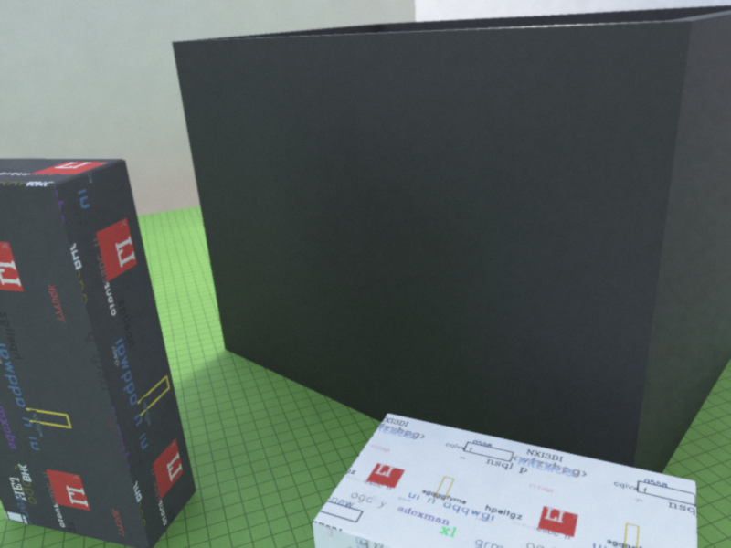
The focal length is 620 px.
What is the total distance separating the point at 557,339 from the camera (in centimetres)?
27.4

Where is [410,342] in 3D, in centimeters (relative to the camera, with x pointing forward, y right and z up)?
(33.6, 2.4, -3.7)

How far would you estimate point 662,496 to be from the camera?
0.690 ft

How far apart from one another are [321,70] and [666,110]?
0.167 metres

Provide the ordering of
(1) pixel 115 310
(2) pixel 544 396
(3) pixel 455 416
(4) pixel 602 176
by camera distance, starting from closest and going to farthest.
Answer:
(4) pixel 602 176
(1) pixel 115 310
(2) pixel 544 396
(3) pixel 455 416

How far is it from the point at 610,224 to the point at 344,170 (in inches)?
5.52

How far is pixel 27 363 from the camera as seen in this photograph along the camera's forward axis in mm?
268

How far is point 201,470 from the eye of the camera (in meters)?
0.346

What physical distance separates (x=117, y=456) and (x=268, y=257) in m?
0.160

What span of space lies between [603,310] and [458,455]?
85 mm

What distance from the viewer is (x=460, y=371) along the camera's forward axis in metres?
0.319

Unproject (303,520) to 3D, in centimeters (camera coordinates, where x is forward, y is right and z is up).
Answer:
(30.7, -3.1, -12.2)

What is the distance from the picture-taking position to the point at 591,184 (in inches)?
9.47

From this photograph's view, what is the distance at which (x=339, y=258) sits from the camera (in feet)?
1.153

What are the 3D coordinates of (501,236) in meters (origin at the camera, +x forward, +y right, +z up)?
(0.275, 0.060, 0.017)

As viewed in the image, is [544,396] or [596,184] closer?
[596,184]

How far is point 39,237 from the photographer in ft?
0.778

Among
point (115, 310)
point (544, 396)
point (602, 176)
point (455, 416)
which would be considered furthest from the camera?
point (455, 416)

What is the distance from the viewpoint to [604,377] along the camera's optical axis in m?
0.265

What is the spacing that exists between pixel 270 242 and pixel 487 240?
157 millimetres

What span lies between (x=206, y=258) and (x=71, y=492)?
0.383m

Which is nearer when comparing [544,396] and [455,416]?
[544,396]
